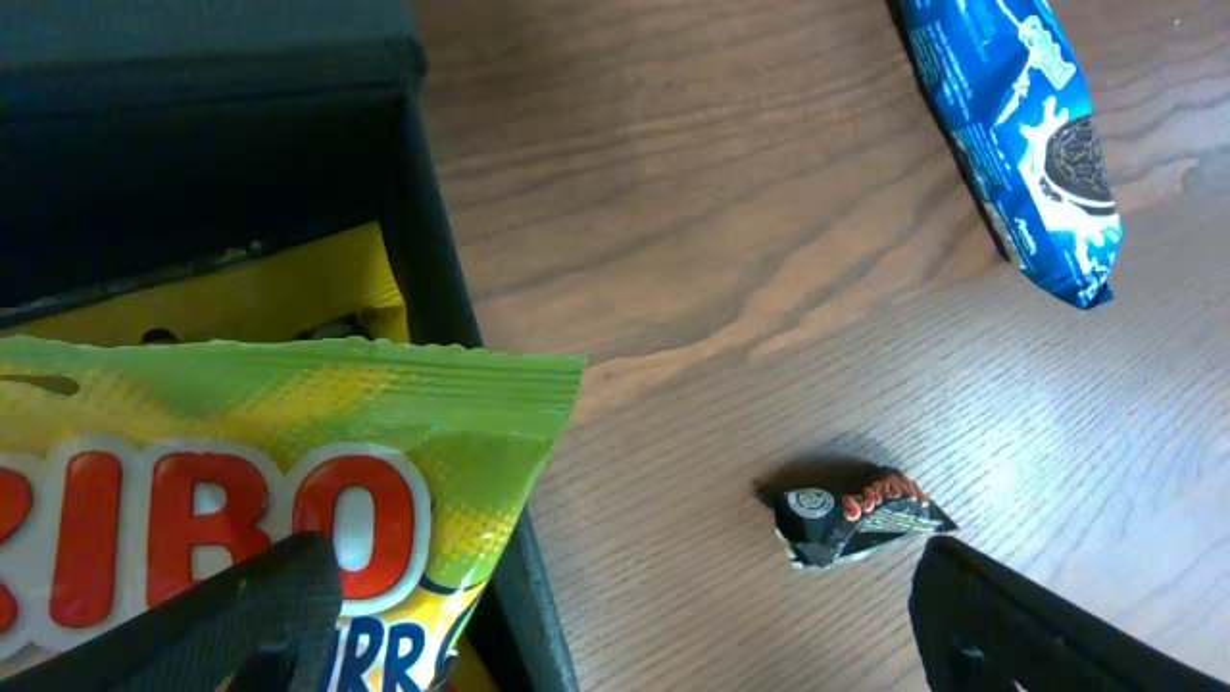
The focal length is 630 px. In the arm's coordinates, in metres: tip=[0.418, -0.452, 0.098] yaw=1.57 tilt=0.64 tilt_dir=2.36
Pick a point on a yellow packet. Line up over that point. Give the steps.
Yellow packet: pixel (250, 316)
Spot straight below the gripper: (455, 453)
Error right in the picture ~ -0.053 m
Error up in the picture ~ 0.039 m
Picture right, in the arm's axes = (cos(yaw), sin(yaw)) = (cos(1.57), sin(1.57)) = (0.001, 1.000)
Picture up, in the arm's axes = (-sin(yaw), cos(yaw)) = (-1.000, 0.001)
Move = error right * picture right + error up * picture up = -0.053 * (0.001, 1.000) + 0.039 * (-1.000, 0.001) = (-0.039, -0.053) m
New position = tip + move = (0.418, -0.452) + (-0.039, -0.053) = (0.379, -0.505) m
Distance to move = sqrt((-0.039)**2 + (-0.053)**2) = 0.066 m
Lined up before the move (within 0.02 m)? 0.066 >= 0.02, so no
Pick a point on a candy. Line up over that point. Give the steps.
Candy: pixel (858, 519)
Spot straight below the gripper: (455, 453)
Error right in the picture ~ 0.135 m
Error up in the picture ~ -0.030 m
Picture right, in the arm's axes = (cos(yaw), sin(yaw)) = (cos(1.57), sin(1.57)) = (0.001, 1.000)
Picture up, in the arm's axes = (-sin(yaw), cos(yaw)) = (-1.000, 0.001)
Move = error right * picture right + error up * picture up = 0.135 * (0.001, 1.000) + (-0.030) * (-1.000, 0.001) = (0.030, 0.135) m
New position = tip + move = (0.418, -0.452) + (0.030, 0.135) = (0.448, -0.317) m
Distance to move = sqrt(0.030**2 + 0.135**2) = 0.138 m
Lined up before the move (within 0.02 m)? 0.138 >= 0.02, so no
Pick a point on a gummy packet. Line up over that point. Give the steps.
Gummy packet: pixel (289, 502)
Spot straight below the gripper: (455, 453)
Error right in the picture ~ -0.044 m
Error up in the picture ~ 0.011 m, after correcting for the viewing angle (in raw pixels, the point is below the landing spot)
Picture right, in the arm's axes = (cos(yaw), sin(yaw)) = (cos(1.57), sin(1.57)) = (0.001, 1.000)
Picture up, in the arm's axes = (-sin(yaw), cos(yaw)) = (-1.000, 0.001)
Move = error right * picture right + error up * picture up = -0.044 * (0.001, 1.000) + 0.011 * (-1.000, 0.001) = (-0.011, -0.044) m
New position = tip + move = (0.418, -0.452) + (-0.011, -0.044) = (0.407, -0.496) m
Distance to move = sqrt((-0.011)**2 + (-0.044)**2) = 0.045 m
Lined up before the move (within 0.02 m)? 0.045 >= 0.02, so no
